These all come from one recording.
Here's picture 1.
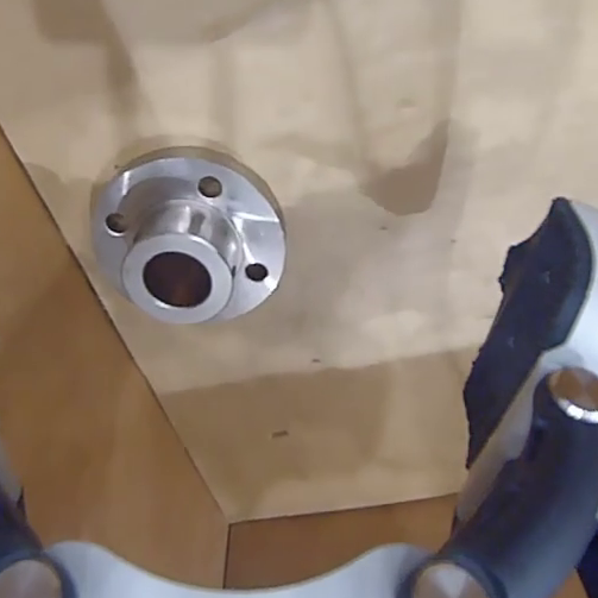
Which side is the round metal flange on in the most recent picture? left
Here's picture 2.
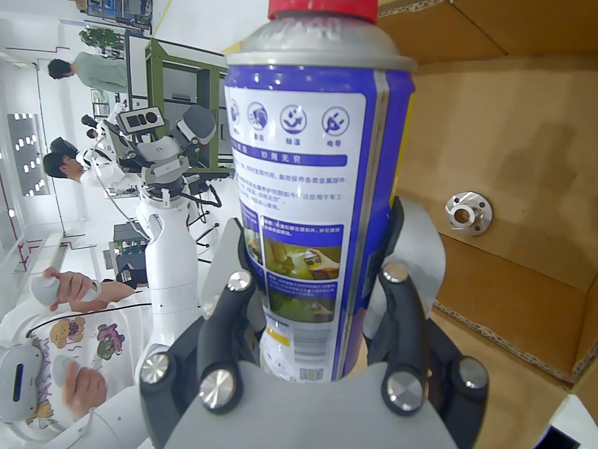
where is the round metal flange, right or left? right
